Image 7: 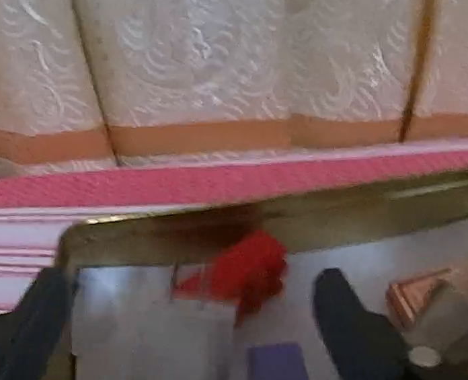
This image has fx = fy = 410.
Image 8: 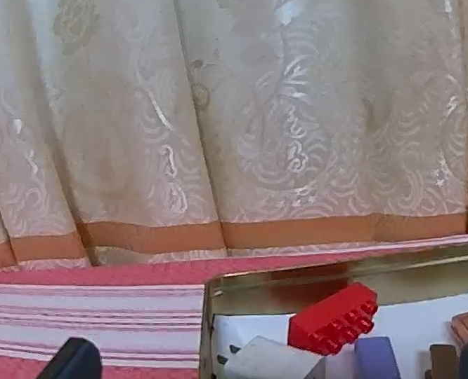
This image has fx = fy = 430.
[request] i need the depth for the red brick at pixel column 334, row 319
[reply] about 24.7 cm
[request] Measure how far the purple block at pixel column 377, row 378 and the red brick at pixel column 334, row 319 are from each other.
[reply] about 7.1 cm
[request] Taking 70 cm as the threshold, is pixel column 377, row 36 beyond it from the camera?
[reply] nope
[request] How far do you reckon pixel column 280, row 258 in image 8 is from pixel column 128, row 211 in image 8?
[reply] about 16.4 cm
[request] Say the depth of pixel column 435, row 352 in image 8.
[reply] about 21.1 cm
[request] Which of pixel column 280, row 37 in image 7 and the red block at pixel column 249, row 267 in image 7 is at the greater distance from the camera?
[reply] pixel column 280, row 37 in image 7
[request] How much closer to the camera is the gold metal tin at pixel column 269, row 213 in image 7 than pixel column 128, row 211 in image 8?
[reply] 22.0 cm
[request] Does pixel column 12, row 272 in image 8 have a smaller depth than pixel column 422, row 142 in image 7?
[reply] nope
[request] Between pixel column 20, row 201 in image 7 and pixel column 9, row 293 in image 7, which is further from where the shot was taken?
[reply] pixel column 20, row 201 in image 7
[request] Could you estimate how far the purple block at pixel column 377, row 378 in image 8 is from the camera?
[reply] about 17.7 cm
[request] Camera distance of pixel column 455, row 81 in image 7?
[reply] about 33.6 cm
